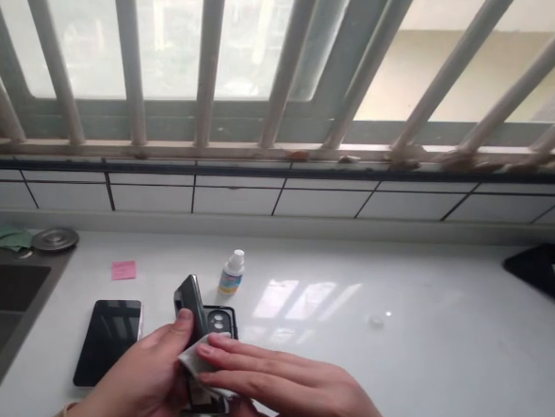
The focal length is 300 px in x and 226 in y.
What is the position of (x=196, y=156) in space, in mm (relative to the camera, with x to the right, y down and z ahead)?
(-129, -112, 486)

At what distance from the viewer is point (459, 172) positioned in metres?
0.608

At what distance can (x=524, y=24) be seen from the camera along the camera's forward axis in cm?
148.0

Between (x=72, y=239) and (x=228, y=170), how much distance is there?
33.9 cm

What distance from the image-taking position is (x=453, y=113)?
1.567 metres

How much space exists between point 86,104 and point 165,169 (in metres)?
0.174

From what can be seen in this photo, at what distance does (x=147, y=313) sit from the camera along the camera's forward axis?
1.243 feet

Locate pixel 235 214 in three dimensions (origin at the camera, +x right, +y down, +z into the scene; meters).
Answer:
(-0.080, 0.015, 0.579)

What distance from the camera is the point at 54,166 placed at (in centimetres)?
42.6

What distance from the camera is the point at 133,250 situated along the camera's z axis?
19.39 inches

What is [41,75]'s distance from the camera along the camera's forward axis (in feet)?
13.896

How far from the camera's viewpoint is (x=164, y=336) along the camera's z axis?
0.857 feet

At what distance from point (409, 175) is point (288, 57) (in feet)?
1.001

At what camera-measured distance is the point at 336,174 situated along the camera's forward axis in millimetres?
564

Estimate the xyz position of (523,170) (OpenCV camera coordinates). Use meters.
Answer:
(0.340, -0.067, 0.624)
